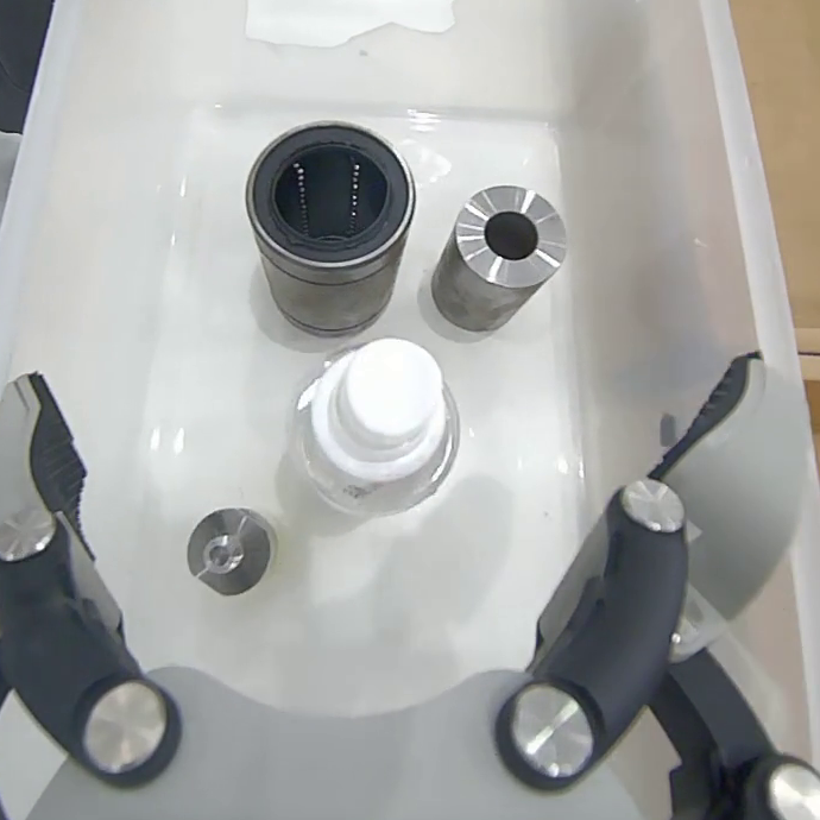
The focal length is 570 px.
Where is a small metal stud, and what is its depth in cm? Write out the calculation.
Pixel: (233, 552)
Opposite edges: (207, 584), (254, 513)
Size in pixels = sqrt((254 - 207)**2 + (584 - 513)**2) = 85 px
Physical size ~ 2.4 cm
Depth = focal length * physical size / size in pixels = 570 * 2.4 / 85 = 16.1 cm
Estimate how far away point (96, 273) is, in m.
0.185
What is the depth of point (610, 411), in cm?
21.2
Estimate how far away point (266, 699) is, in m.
0.195
